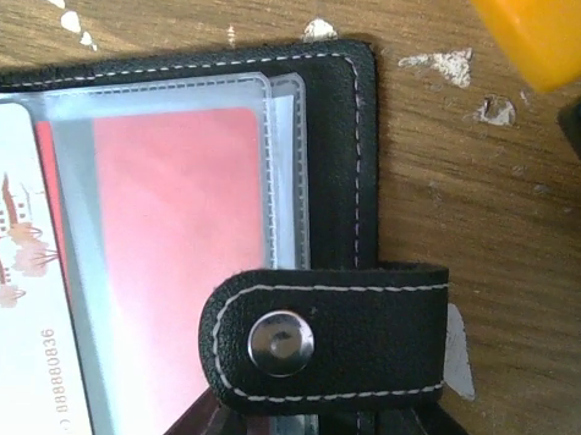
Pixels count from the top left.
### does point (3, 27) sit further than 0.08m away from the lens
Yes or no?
Yes.

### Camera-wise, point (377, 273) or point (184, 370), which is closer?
Point (377, 273).

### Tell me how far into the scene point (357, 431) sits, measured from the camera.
~0.094m.

